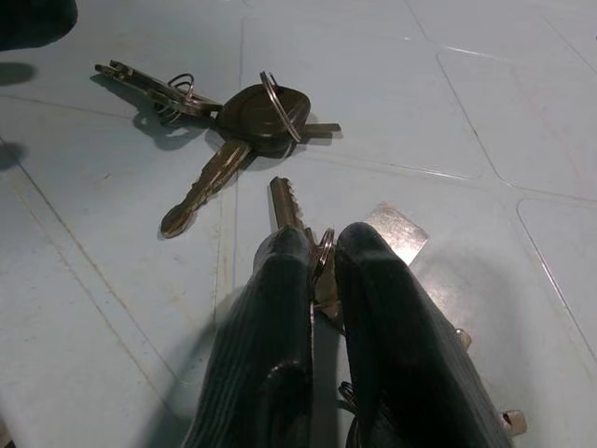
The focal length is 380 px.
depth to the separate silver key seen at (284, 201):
5.0 inches
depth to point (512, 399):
3.9 inches
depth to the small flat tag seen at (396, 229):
5.1 inches
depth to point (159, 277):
4.2 inches
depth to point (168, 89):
5.4 inches
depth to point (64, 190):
4.6 inches
